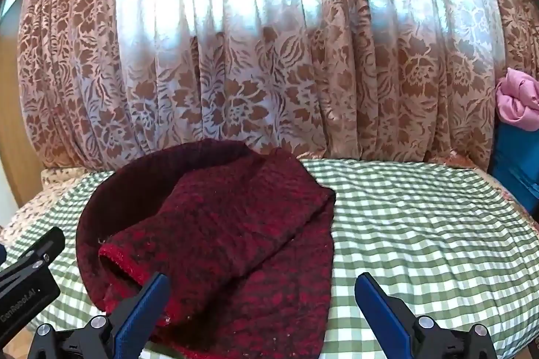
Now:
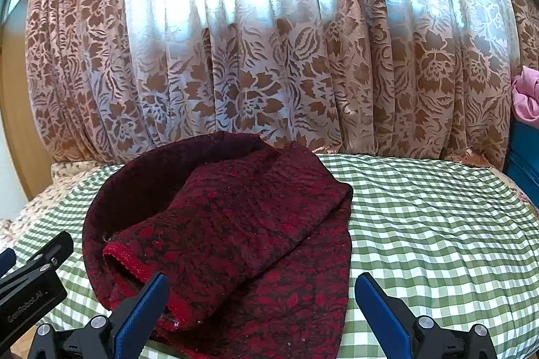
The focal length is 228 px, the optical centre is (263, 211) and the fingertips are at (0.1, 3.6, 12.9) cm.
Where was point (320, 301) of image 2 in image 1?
[304, 299]
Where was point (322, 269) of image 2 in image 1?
[306, 269]
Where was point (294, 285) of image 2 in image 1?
[279, 284]
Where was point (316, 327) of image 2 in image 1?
[301, 324]
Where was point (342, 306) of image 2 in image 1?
[325, 304]
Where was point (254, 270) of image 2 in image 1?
[240, 270]
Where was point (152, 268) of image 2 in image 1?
[145, 268]
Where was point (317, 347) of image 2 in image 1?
[302, 341]
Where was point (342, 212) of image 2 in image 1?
[325, 215]
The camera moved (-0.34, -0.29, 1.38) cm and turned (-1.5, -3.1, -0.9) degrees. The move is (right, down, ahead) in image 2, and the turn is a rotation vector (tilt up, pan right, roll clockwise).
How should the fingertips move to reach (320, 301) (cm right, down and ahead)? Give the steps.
In image 1: (304, 299)
Lens distortion: small
Without the rotation = (304, 299) rotated by (1.5, 3.1, 0.9) degrees = (315, 294)
Parallax in y = 294 − 301 = -7 px, too small to triangulate
Depth ≈ 21.6 cm
Right of the camera ≈ 5.9 cm
Down from the camera ≈ 9.3 cm
From the fingertips = (right, down, depth) − fingertips = (5.9, 9.3, 21.6) − (0.1, 3.6, 12.9) = (5.8, 5.7, 8.7) cm
Is that point where the fingertips would close? no
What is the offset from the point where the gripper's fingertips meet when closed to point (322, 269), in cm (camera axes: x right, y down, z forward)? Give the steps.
In image 1: (306, 269)
Lens distortion: small
Without the rotation = (306, 269) rotated by (1.5, 3.1, 0.9) degrees = (318, 264)
Parallax in y = 264 − 269 = -5 px, too small to triangulate
Depth ≈ 25.0 cm
Right of the camera ≈ 6.9 cm
Down from the camera ≈ 6.6 cm
From the fingertips = (right, down, depth) − fingertips = (6.9, 6.6, 25.0) − (0.1, 3.6, 12.9) = (6.8, 3.0, 12.1) cm
Is that point where the fingertips would close? no
